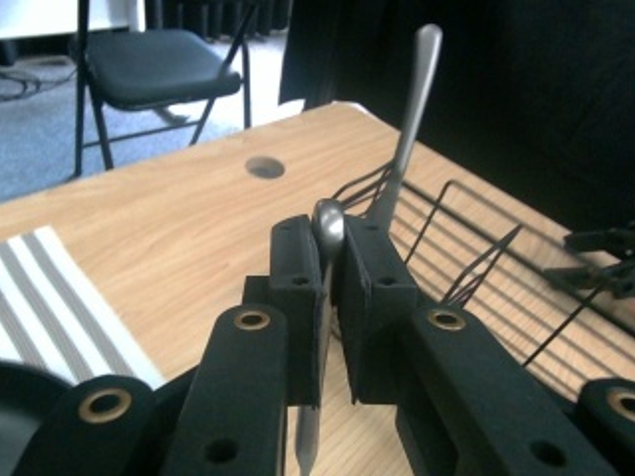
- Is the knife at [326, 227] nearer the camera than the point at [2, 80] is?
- yes
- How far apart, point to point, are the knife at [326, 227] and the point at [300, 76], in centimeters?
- 156.3 centimeters
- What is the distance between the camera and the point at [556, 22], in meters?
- 1.160 meters
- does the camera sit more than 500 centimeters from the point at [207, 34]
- no
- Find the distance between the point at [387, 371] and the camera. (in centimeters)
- 8.1 centimeters
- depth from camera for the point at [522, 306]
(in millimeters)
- 451 millimeters
